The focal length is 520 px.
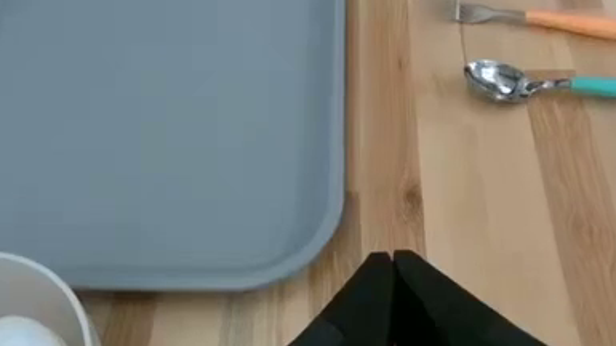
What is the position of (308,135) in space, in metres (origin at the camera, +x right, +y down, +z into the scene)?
(0.001, -0.029, 0.400)

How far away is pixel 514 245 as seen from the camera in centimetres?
34.0

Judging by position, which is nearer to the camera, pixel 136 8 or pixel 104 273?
pixel 104 273

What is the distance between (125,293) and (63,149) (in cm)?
13.5

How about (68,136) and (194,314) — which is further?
(68,136)

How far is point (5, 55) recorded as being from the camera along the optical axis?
472 millimetres

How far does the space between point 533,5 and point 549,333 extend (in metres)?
0.299

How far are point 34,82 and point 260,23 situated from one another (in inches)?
7.69

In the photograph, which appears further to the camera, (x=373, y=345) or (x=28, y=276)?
(x=28, y=276)

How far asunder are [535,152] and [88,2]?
16.45 inches

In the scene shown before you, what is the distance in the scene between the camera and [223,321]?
0.333 metres

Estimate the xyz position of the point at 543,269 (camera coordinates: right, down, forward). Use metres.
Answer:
(0.156, 0.064, 0.330)

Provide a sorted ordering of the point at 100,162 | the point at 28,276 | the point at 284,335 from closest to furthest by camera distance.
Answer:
the point at 28,276 → the point at 284,335 → the point at 100,162

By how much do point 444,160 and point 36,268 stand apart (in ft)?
0.886

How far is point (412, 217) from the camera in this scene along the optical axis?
35.9 centimetres

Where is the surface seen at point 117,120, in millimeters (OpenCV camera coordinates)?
(-150, -41, 423)

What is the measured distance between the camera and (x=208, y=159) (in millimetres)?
396

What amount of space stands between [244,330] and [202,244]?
0.067 metres

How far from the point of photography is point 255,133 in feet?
1.331

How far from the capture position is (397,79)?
42.6cm

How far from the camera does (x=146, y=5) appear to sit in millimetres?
491

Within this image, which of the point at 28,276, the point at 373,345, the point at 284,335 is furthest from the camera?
the point at 284,335

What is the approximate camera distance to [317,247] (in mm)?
330
